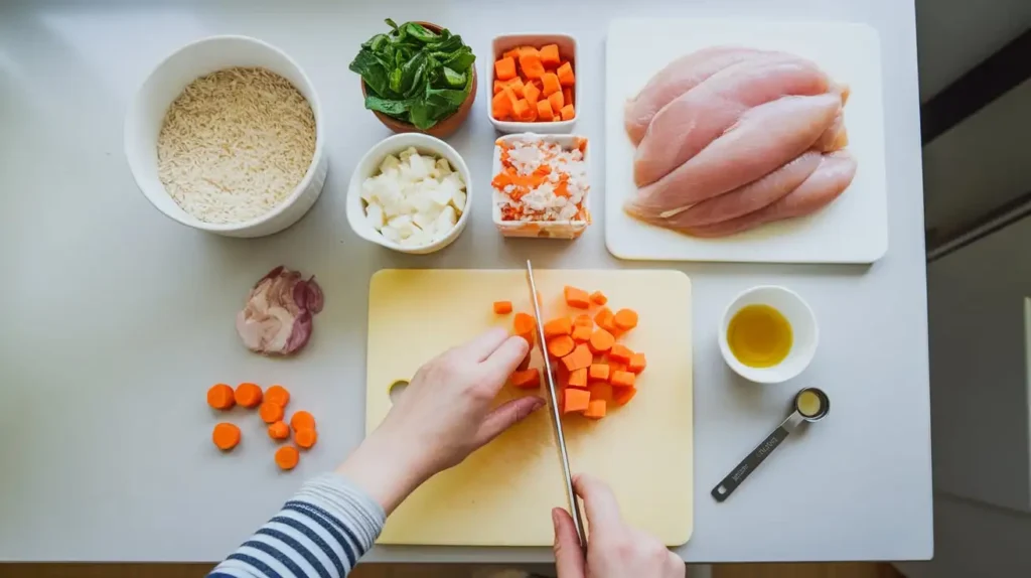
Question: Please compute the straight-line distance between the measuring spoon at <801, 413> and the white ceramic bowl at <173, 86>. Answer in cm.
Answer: Approximately 66.9 cm

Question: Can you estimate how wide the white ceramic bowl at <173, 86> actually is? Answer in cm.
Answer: Approximately 19.1 cm

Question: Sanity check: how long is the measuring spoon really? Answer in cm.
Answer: Approximately 14.4 cm

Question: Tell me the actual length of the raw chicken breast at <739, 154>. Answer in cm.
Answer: Approximately 22.7 cm

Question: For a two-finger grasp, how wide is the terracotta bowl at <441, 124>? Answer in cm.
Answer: Approximately 11.2 cm

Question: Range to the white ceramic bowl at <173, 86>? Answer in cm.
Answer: Approximately 90.1 cm

